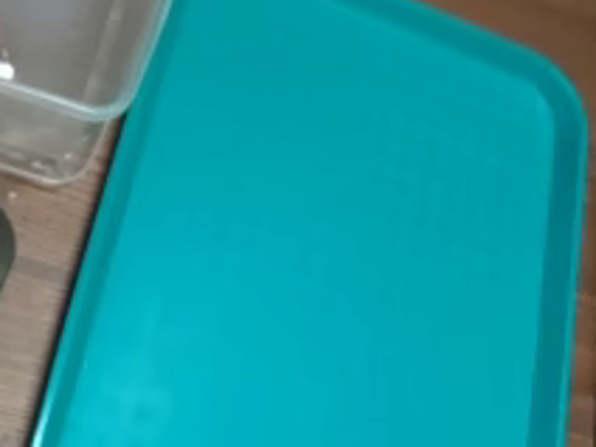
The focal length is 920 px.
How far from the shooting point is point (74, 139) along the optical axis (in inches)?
17.35

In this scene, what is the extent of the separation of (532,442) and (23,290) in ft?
1.04

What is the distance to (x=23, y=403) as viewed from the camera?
455 mm

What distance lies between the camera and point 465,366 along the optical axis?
574 millimetres

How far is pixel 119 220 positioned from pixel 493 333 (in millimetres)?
244

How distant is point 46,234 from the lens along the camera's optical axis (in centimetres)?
48.3

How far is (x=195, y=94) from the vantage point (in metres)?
0.54

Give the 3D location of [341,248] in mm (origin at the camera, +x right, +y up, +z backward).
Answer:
(24, -15, -559)

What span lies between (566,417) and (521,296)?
0.08 meters

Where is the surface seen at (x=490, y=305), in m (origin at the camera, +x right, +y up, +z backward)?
(0.117, -0.050, -0.594)

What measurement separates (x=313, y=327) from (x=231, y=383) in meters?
0.06

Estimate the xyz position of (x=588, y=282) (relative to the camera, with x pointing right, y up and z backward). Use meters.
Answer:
(0.189, -0.038, -0.636)

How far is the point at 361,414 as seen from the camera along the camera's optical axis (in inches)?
21.07

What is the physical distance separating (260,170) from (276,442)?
0.16m

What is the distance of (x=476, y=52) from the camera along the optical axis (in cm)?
63.9

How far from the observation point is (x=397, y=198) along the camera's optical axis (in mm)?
585

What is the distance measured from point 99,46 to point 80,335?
6.65 inches

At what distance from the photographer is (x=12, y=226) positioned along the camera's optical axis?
0.48 meters
